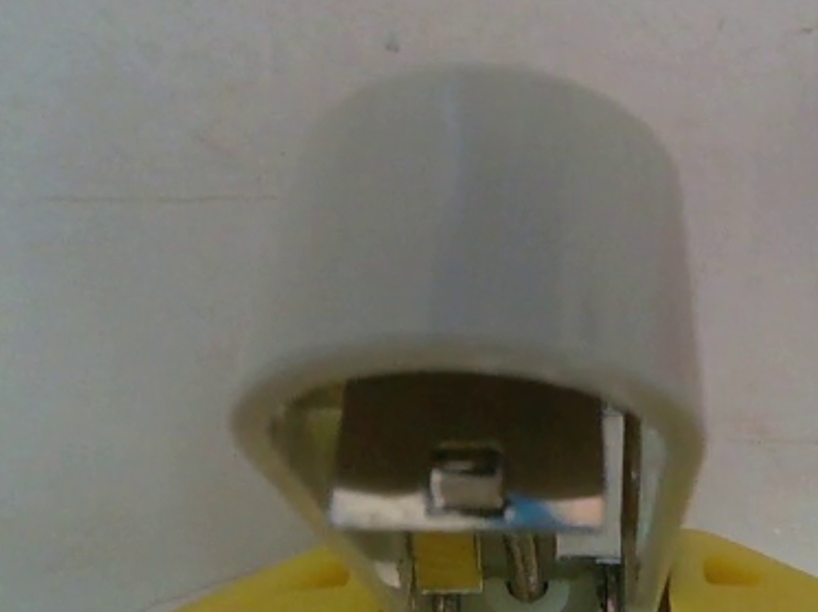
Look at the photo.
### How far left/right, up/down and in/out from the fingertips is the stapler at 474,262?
Shift 0.4 cm to the left, 5.1 cm up and 2.7 cm back.

